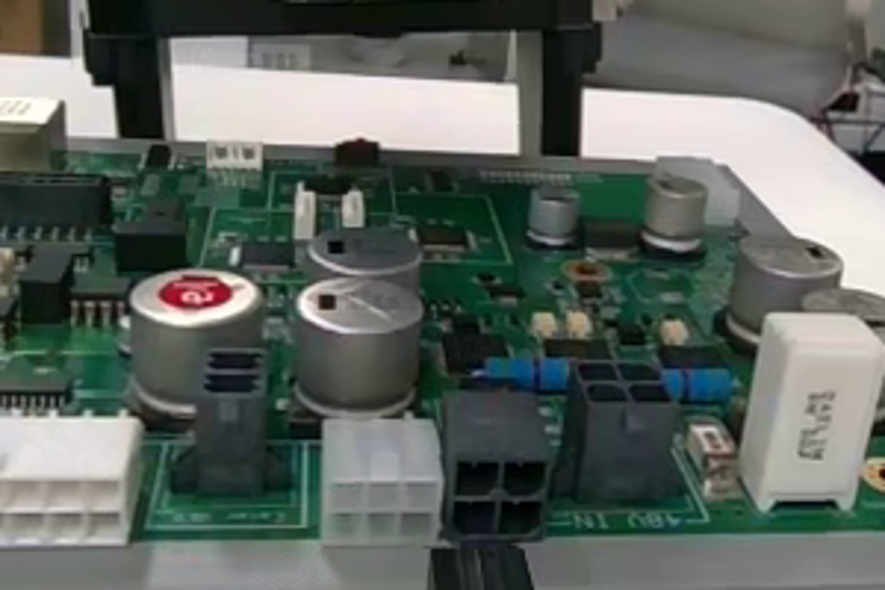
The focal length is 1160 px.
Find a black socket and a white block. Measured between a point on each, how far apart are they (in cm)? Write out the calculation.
Black socket: pixel (500, 458), depth ≈ 13.3 cm
White block: pixel (812, 411), depth ≈ 14.4 cm
Offset across the image ≈ 3.9 cm
Depth offset = 14.4 - 13.3 = 1.1 cm
Distance = sqrt(offset across the image^2 + depth offset^2) = sqrt(3.9^2 + 1.1^2) = 4.1 cm
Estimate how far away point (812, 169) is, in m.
0.779
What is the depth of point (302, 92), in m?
0.818
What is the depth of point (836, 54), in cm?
216.1
